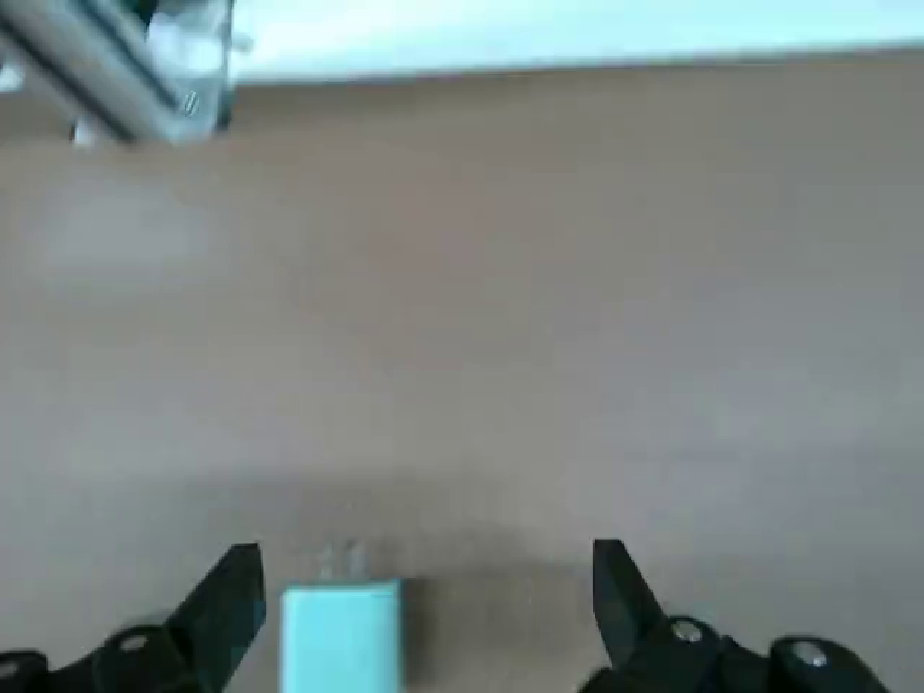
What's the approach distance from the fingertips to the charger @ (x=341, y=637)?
4.1 cm

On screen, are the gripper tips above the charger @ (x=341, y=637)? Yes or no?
yes

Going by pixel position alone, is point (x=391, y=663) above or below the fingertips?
below

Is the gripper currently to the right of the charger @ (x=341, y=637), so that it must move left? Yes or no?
yes

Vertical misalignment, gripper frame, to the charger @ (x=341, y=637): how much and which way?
5.6 cm down

